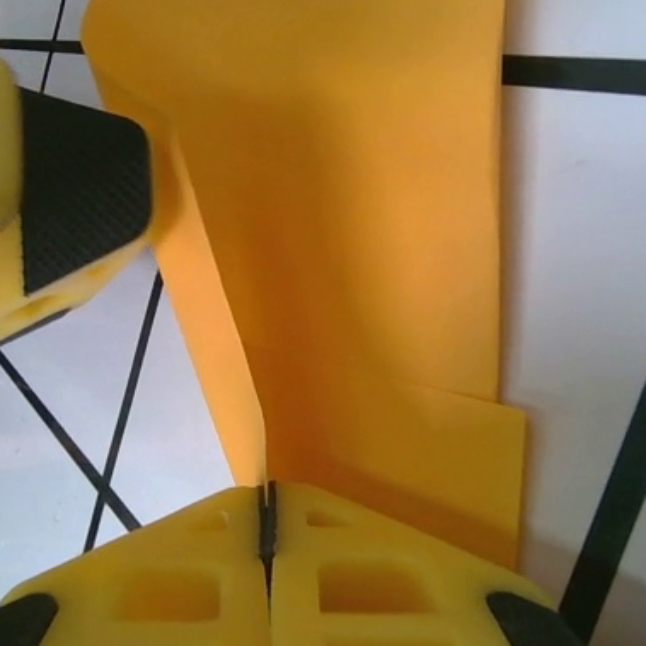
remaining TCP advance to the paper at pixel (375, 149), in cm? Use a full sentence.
The remaining forward travel before the fingers are even with the paper at pixel (375, 149) is 2.9 cm.
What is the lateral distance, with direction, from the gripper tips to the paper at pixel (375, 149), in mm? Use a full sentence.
The lateral move that lines the hand up with the paper at pixel (375, 149) is 16 mm right.
